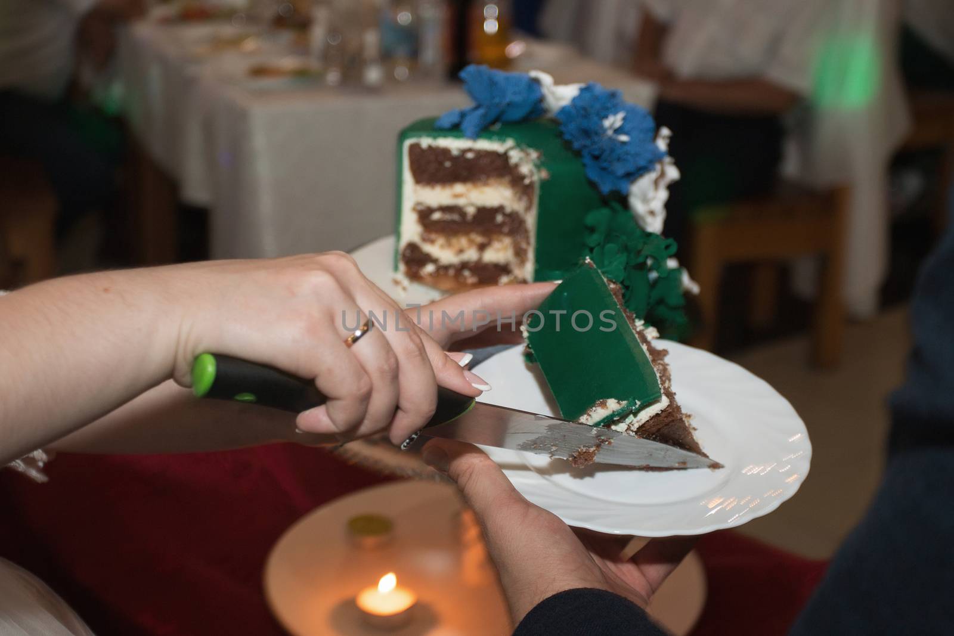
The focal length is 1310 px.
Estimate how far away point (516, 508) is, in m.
0.789
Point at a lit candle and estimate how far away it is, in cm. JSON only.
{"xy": [386, 604], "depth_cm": 86.9}
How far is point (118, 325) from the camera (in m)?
0.687
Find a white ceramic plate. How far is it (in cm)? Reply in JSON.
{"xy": [668, 495], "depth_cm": 82.8}
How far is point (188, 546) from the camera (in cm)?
95.1
